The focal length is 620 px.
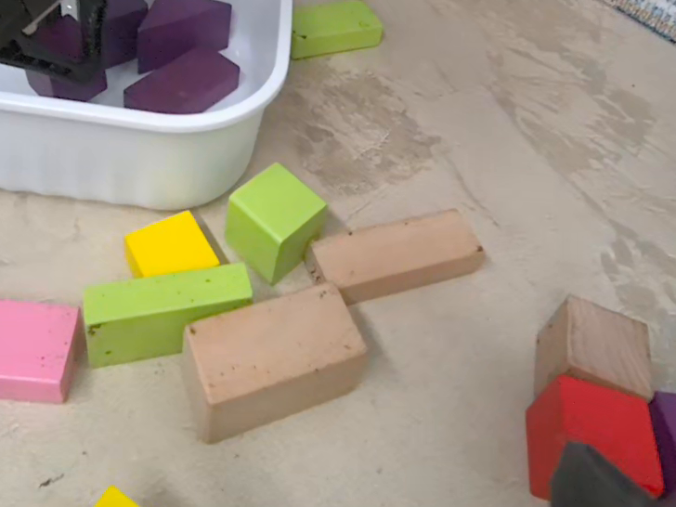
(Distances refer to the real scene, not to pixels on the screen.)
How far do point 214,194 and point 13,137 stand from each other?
88 millimetres

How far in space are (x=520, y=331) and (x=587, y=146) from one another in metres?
0.14

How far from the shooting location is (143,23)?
309mm

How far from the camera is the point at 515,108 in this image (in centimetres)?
38.2

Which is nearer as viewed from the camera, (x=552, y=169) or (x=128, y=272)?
(x=128, y=272)

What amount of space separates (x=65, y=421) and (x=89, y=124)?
0.329 ft

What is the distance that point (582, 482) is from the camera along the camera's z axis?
102 mm

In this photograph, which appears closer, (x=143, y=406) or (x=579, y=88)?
(x=143, y=406)

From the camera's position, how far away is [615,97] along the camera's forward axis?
409mm

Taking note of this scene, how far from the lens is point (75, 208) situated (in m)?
0.27

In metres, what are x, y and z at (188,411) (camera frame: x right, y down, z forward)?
(-0.056, 0.053, 0.237)

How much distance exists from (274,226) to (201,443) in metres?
0.08

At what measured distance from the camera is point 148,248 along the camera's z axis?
251 mm

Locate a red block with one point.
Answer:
(587, 429)

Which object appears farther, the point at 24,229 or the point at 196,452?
the point at 24,229

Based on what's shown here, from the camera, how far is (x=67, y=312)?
0.23 meters

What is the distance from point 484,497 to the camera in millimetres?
247

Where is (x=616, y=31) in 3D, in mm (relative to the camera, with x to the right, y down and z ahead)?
(194, -149, 458)
